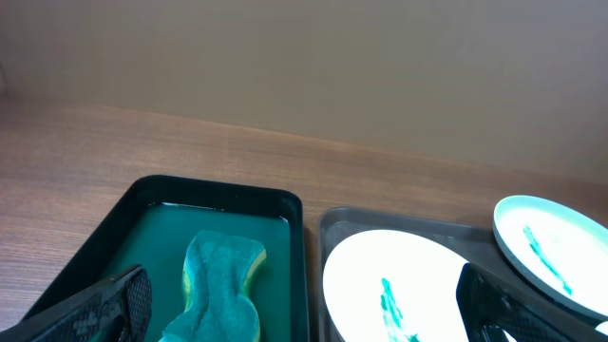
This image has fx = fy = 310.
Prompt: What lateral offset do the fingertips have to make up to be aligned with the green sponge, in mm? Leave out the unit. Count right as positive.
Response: -62

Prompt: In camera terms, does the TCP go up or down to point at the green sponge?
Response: down

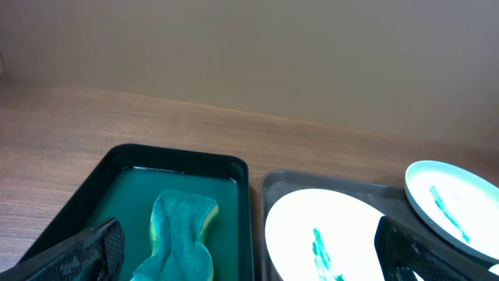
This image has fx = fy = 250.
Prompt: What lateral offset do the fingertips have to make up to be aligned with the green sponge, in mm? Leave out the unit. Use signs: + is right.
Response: -62

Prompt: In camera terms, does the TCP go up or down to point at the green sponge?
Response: down

